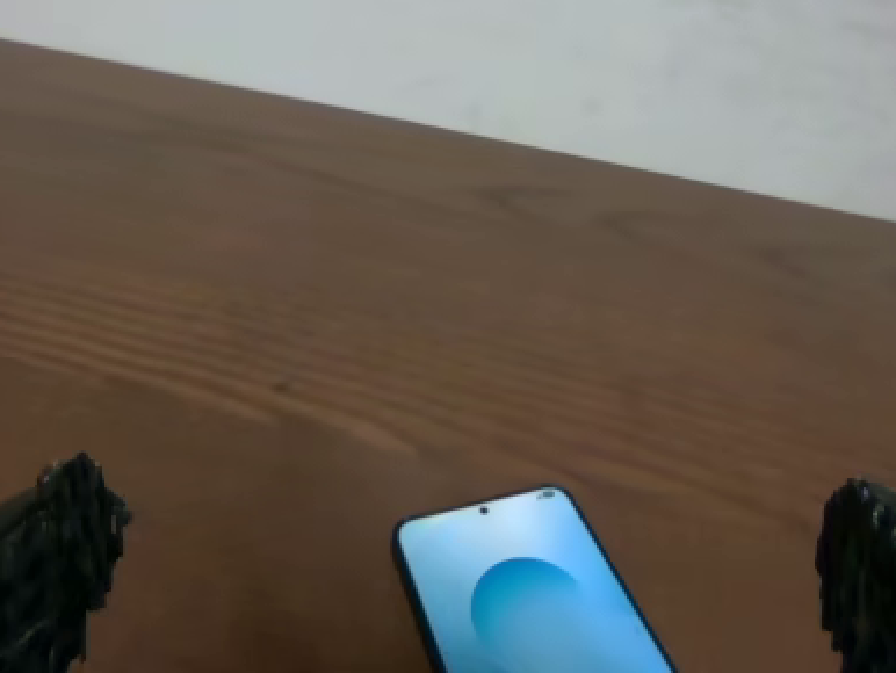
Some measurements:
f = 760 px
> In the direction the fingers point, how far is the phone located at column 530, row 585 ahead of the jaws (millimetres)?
116
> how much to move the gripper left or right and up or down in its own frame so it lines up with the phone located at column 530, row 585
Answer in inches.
0.9 to the right / 5.8 down
